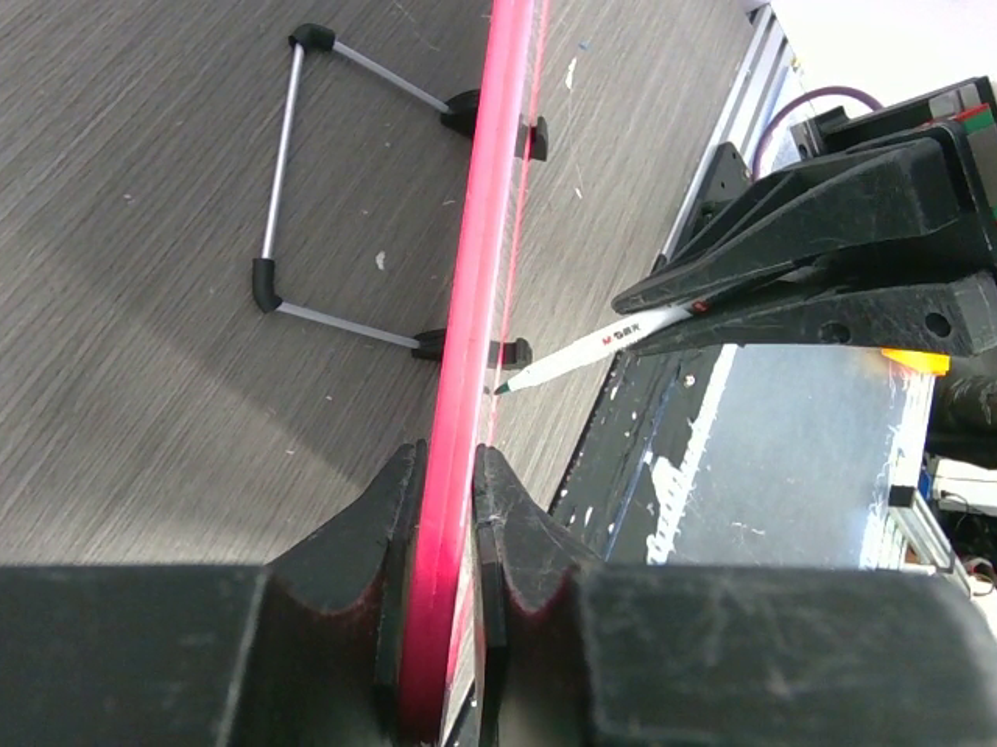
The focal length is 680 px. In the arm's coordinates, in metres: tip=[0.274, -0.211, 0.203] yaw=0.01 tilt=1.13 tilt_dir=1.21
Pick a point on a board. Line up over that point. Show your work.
Board: pixel (514, 47)
Going straight down, the gripper lands at: (184, 462)
Error right in the image ≈ -0.026 m (measured in the arm's xy plane; from this camera angle, the point appears right of the landing spot)
Error up in the image ≈ 0.059 m
Image right, in the arm's axes = (cos(yaw), sin(yaw)) = (cos(0.01), sin(0.01)) = (1.000, 0.010)
Image up, in the arm's axes = (-sin(yaw), cos(yaw)) = (-0.010, 1.000)
Move = error right × image right + error up × image up = -0.026 × (1.000, 0.010) + 0.059 × (-0.010, 1.000) = (-0.027, 0.059) m
Goal = tip + move = (0.274, -0.211) + (-0.027, 0.059) = (0.247, -0.152) m
Length of the move = √((-0.027)² + 0.059²) = 0.065 m
Lined up before moving (within 0.02 m)? 0.065 ≥ 0.02, so no
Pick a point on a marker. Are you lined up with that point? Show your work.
Marker: pixel (639, 326)
Going straight down, the gripper lands at: (184, 462)
Error right in the image ≈ 0.118 m
Error up in the image ≈ 0.051 m
Image right, in the arm's axes = (cos(yaw), sin(yaw)) = (cos(0.01), sin(0.01)) = (1.000, 0.010)
Image up, in the arm's axes = (-sin(yaw), cos(yaw)) = (-0.010, 1.000)
Move = error right × image right + error up × image up = 0.118 × (1.000, 0.010) + 0.051 × (-0.010, 1.000) = (0.117, 0.052) m
Goal = tip + move = (0.274, -0.211) + (0.117, 0.052) = (0.391, -0.159) m
Length of the move = √(0.117² + 0.052²) = 0.128 m
Lined up (within 0.02 m)? 0.128 ≥ 0.02, so no
